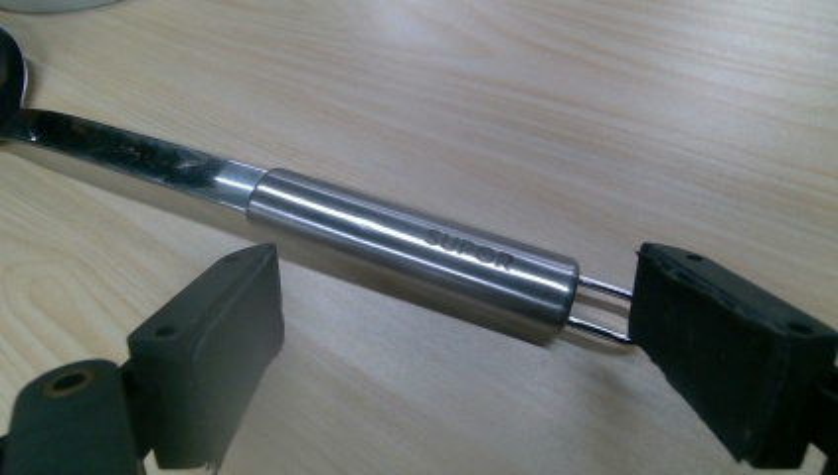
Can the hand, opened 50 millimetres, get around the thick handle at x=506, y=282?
yes
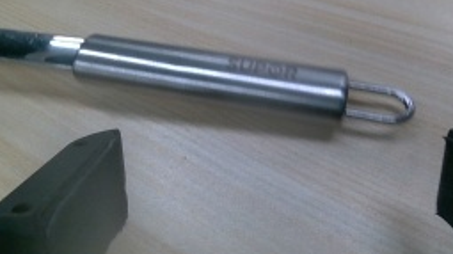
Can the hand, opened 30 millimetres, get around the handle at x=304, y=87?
yes
